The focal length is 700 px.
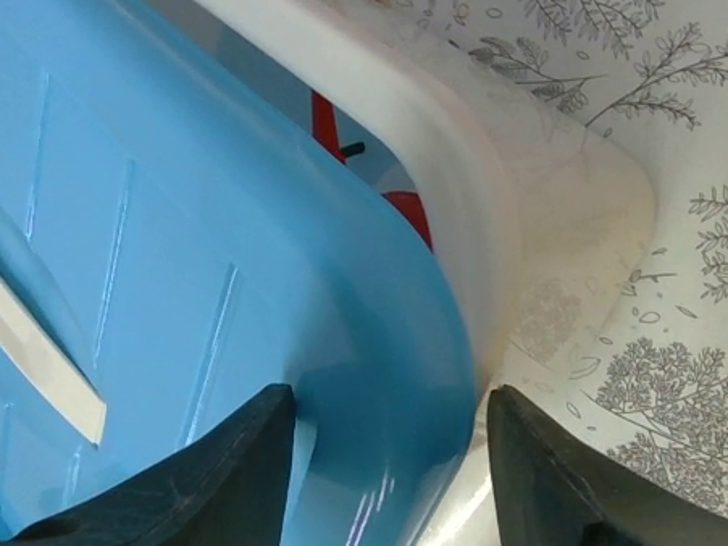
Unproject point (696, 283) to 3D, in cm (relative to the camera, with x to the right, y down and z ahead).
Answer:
(13.2, 0.4, 27.2)

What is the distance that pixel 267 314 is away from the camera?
152 millimetres

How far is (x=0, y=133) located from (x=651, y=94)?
0.232 m

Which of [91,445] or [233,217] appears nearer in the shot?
[233,217]

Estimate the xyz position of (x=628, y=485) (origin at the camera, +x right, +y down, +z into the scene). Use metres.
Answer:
(0.034, 0.027, 0.087)

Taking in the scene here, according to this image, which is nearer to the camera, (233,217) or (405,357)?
(405,357)

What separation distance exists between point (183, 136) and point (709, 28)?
20.4 cm

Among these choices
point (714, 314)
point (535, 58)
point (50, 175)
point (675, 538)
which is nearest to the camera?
point (675, 538)

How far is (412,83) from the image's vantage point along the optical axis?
15.0 centimetres

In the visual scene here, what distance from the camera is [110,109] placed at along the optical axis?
0.580 ft

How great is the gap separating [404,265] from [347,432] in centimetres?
3.6

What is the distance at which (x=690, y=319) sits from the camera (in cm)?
27.5

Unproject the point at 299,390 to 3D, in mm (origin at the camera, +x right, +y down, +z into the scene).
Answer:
(-14, 25, 150)

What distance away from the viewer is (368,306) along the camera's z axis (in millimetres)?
135

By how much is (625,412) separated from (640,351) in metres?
0.029

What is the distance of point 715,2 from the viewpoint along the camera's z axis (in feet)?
0.838

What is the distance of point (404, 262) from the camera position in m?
0.138

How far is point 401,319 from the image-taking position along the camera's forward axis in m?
0.134

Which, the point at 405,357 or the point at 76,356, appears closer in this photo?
the point at 405,357

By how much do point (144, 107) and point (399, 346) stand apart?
8.5 cm

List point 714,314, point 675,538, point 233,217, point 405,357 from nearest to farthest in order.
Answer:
point 675,538 < point 405,357 < point 233,217 < point 714,314

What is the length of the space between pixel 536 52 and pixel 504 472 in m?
0.230

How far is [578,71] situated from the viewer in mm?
292
